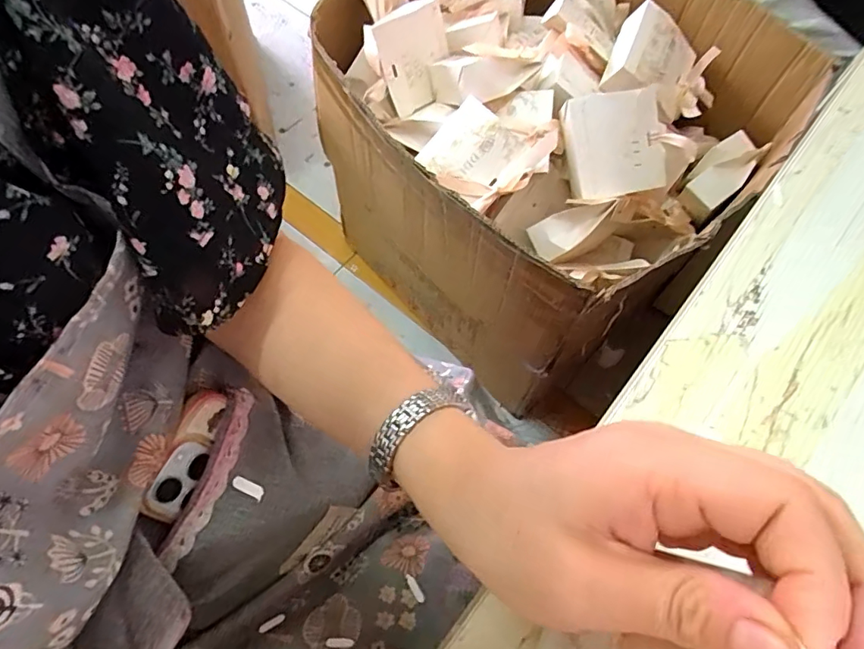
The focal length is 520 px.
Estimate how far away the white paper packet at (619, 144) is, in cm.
64.1
